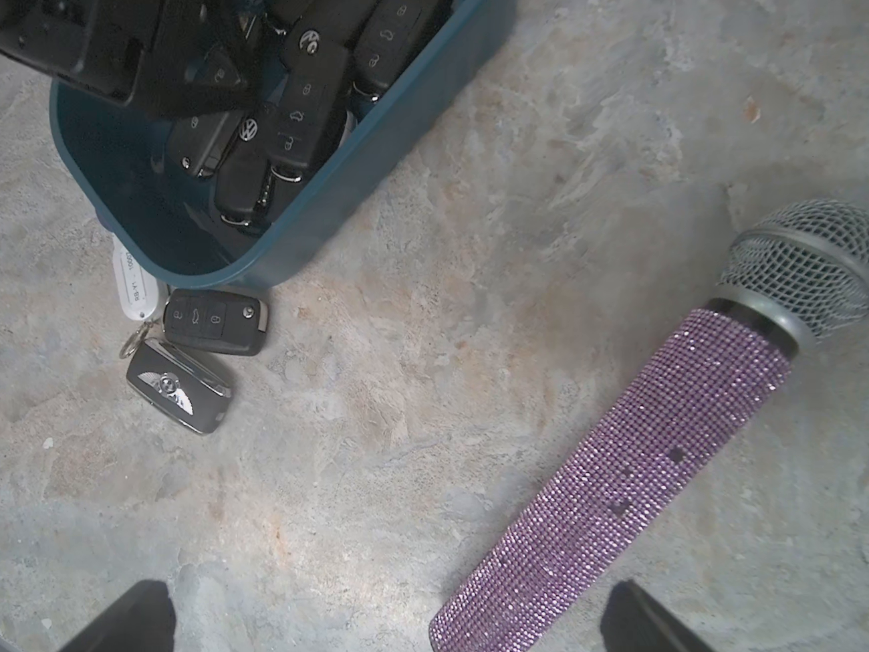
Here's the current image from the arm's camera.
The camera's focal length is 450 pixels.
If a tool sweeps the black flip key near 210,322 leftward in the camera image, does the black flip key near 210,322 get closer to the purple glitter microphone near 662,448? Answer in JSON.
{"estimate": "no"}
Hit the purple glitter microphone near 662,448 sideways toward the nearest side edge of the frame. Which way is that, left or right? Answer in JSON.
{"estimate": "right"}
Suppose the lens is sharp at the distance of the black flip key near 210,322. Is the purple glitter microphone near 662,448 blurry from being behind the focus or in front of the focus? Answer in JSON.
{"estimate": "in front of the focus"}
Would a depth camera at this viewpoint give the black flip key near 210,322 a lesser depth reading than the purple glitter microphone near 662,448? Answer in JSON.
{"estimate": "no"}
